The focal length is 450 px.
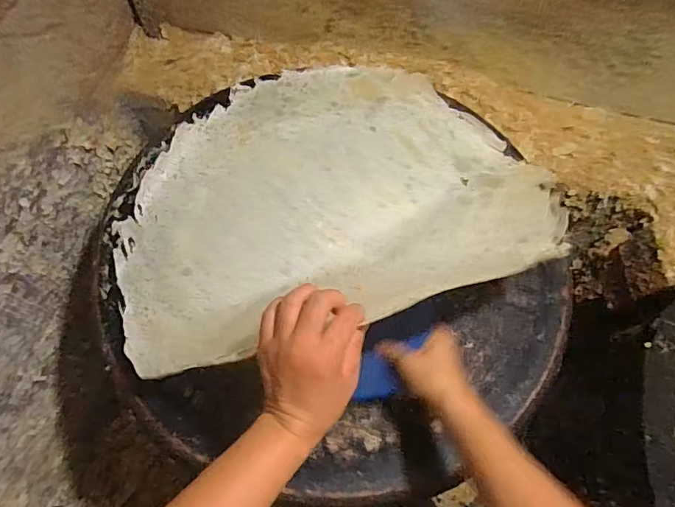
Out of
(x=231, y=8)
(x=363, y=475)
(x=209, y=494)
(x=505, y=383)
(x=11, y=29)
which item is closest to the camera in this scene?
(x=209, y=494)

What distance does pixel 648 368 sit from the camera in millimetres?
579

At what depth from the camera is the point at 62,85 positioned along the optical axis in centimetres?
71.6

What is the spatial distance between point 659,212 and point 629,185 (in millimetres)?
63

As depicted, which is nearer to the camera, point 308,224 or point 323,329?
point 323,329

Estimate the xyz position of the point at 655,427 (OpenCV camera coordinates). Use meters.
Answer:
(0.368, 0.201, 0.542)

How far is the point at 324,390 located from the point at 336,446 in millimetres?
196

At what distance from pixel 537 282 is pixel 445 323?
0.427ft

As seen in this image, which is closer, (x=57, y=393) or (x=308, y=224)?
(x=308, y=224)

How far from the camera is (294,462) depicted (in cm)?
33.8

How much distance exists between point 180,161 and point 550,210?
0.484 m

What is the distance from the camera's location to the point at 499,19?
768mm

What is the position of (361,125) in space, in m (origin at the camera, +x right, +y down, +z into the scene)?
(0.035, -0.190, 0.673)

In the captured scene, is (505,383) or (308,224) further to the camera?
(308,224)

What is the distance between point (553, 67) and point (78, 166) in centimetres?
85.8

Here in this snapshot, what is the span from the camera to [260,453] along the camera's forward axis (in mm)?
329

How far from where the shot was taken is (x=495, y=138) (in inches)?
26.08

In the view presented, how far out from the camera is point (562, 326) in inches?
22.30

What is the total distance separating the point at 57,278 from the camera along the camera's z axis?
0.822 metres

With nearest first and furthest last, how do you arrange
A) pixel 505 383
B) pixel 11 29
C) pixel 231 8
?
pixel 505 383 → pixel 11 29 → pixel 231 8

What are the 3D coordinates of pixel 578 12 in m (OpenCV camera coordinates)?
(0.372, -0.371, 0.716)

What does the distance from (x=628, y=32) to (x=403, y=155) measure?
41.1cm

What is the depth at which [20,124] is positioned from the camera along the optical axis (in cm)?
65.6
